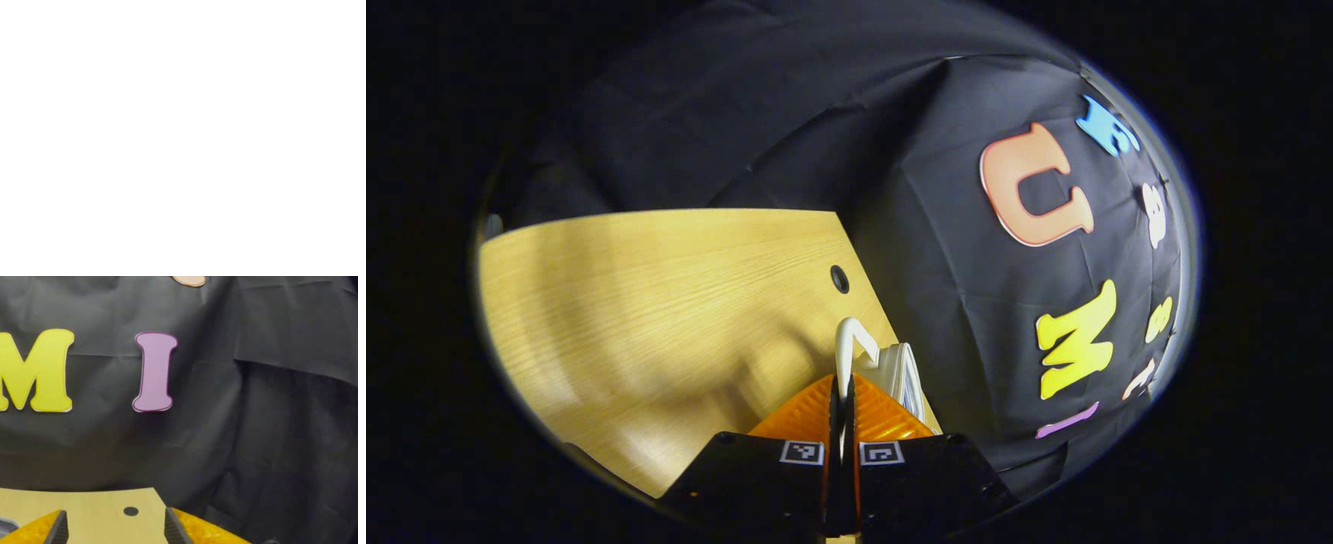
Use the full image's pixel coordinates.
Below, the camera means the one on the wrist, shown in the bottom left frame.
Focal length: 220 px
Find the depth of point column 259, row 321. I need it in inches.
31.6 in.

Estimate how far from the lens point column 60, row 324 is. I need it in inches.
22.2 in.

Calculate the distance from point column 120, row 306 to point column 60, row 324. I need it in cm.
21.7 cm.

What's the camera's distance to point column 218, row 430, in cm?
91.1 cm.

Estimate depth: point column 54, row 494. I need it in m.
0.606 m.

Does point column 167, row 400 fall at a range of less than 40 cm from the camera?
No.

